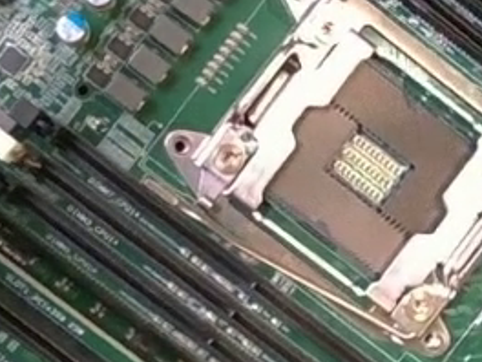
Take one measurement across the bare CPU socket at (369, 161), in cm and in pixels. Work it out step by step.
Real size ≈ 7.7 cm
Opposite edges: (285, 271), (446, 61)
Apparent size = √((446 − 285)² + (271 − 61)²) = 265 px
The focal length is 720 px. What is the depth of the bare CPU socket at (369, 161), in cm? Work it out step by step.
Depth = focal length × real size ÷ apparent size = 720 × 7.7 ÷ 265 = 20.9 cm
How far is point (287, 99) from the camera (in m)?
0.205
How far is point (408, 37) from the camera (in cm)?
20.9
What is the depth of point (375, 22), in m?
0.208
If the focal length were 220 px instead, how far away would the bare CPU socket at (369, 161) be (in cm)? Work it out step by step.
Depth = focal length × real size ÷ apparent size = 220 × 7.7 ÷ 265 = 6.4 cm
